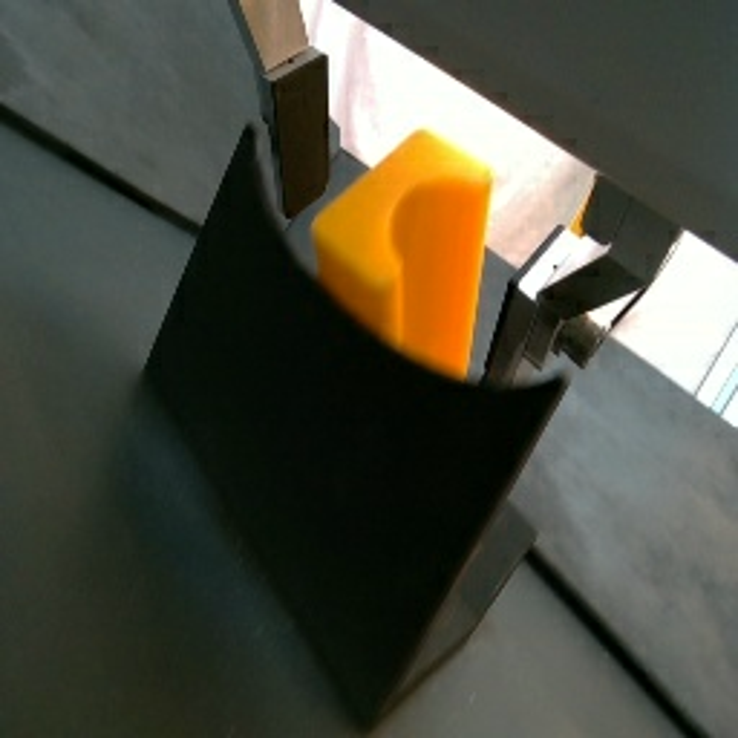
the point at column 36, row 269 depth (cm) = 16.6
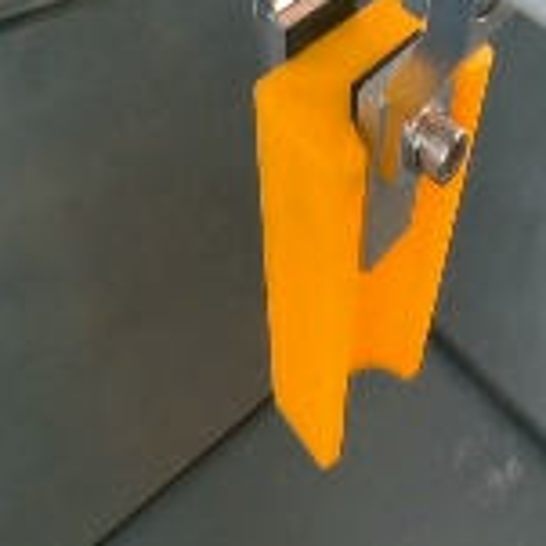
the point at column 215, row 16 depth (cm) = 36.9
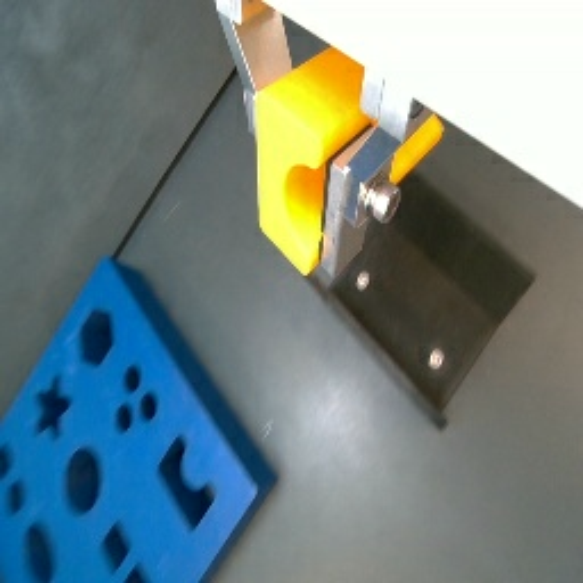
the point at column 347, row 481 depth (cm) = 29.7
